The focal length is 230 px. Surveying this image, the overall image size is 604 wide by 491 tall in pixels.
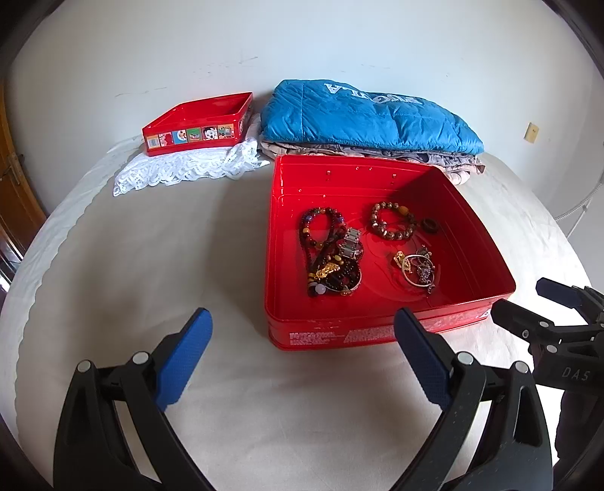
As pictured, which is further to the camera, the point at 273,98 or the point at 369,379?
the point at 273,98

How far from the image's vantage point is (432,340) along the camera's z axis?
0.252ft

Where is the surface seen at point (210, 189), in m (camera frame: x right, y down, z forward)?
(-0.150, -0.096, 0.346)

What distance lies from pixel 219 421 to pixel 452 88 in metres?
0.908

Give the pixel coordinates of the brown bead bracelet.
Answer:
[393, 226]

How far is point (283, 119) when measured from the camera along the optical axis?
1.170ft

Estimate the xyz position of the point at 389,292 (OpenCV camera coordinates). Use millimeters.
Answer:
(92, 47, 236)

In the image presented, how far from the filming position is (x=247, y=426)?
14.5 centimetres

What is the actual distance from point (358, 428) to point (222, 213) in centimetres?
30.2

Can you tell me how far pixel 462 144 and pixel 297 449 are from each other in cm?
54.3

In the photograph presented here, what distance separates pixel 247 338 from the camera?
0.653ft

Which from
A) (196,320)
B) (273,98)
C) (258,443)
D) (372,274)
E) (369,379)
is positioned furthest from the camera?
(273,98)

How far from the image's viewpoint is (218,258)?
0.257 meters

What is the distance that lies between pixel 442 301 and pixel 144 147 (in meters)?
0.752

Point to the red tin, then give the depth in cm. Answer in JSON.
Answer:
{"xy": [378, 336], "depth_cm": 17.8}

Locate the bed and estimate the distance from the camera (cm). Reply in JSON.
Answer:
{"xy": [151, 264], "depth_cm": 24.6}

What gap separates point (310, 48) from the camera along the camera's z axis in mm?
443

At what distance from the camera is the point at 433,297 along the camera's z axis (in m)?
0.233

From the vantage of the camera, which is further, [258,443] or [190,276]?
[190,276]

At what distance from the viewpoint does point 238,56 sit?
0.444 m
